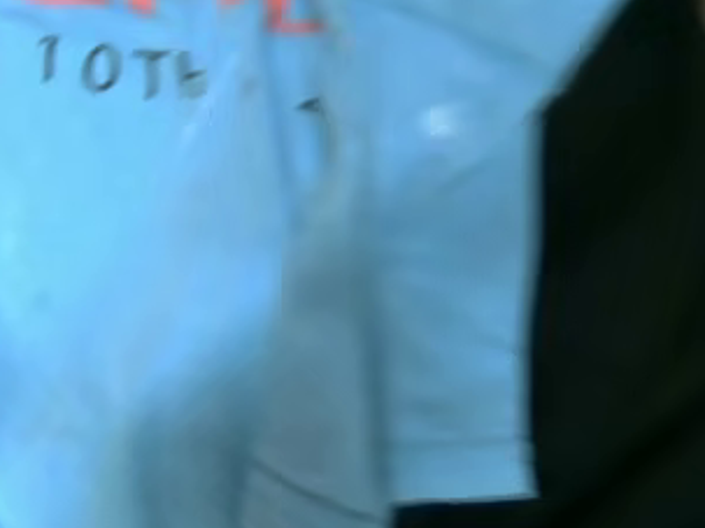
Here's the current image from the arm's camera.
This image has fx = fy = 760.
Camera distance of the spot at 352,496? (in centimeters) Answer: Depth: 19.2 centimeters.
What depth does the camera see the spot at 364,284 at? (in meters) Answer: Its depth is about 0.202 meters.
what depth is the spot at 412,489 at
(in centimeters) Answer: That's 19.4 centimeters.
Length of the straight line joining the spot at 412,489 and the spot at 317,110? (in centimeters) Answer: Straight line: 10.4 centimeters.
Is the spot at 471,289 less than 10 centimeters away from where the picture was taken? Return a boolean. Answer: False
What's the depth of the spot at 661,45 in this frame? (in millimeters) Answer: Its depth is about 209 millimeters.
